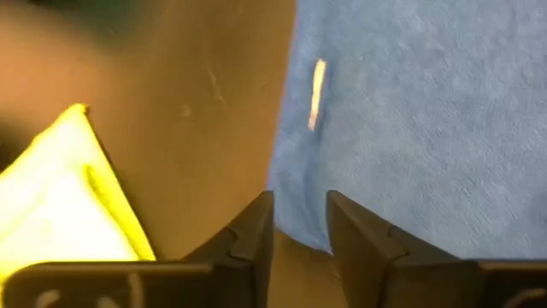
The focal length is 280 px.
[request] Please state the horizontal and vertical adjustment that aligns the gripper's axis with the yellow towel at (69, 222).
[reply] 13.7 cm left, 3.9 cm down
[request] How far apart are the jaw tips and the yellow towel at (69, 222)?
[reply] about 15.0 cm
